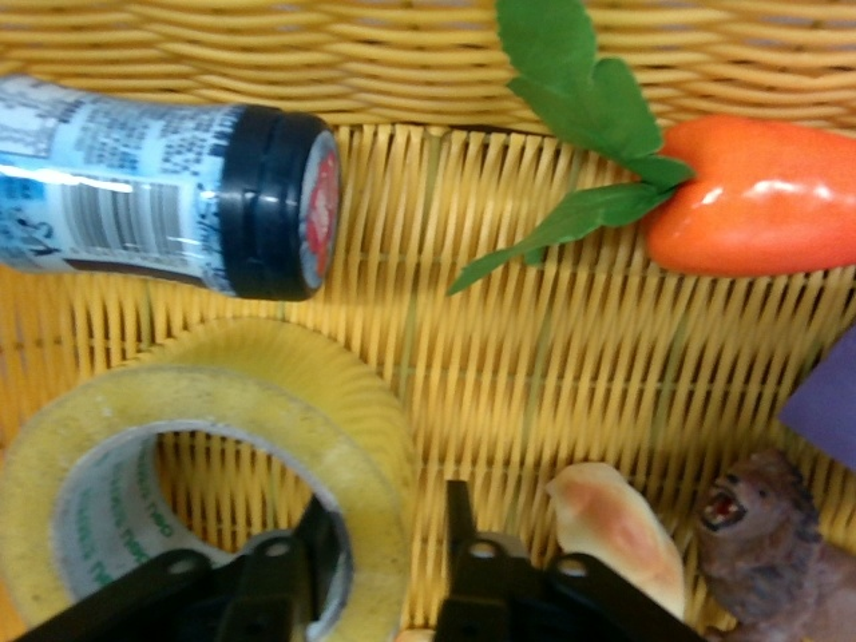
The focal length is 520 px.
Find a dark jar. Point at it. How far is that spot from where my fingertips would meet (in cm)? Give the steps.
Where the fingertips would meet: at (397, 511), depth ≈ 16.4 cm
Dark jar: at (161, 201), depth ≈ 11.3 cm
Ahead = object depth - fingertip depth = 11.3 - 16.4 = -5.1 cm
Right of the fingertips ≈ -4.9 cm
Down from the fingertips ≈ -8.7 cm
Distance = √(ahead² + right² + down²) = √((-5.1)² + (-4.9)² + (-8.7)²) = 11.2 cm
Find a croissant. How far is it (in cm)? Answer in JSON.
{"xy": [617, 530], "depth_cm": 16.0}
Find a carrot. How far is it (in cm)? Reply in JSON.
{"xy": [763, 195], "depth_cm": 12.4}
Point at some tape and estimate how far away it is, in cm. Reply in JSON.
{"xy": [254, 389], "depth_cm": 12.7}
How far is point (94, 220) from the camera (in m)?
0.115
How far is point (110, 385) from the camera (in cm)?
12.6
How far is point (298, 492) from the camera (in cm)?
18.7
